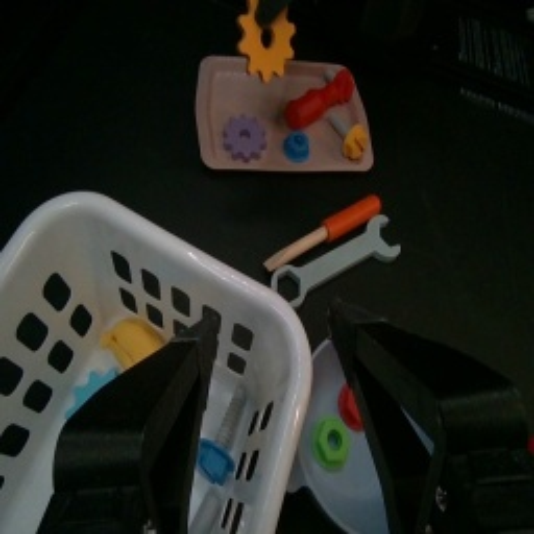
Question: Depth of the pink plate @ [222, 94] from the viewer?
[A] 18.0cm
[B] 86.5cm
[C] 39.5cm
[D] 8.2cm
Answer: C

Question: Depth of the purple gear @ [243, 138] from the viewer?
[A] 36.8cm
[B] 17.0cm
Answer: A

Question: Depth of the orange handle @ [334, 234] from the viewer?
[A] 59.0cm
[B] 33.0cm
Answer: B

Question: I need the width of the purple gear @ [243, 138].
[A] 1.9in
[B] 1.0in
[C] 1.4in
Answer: A

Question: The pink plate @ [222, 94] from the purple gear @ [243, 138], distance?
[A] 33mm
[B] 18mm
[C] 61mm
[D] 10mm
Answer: C

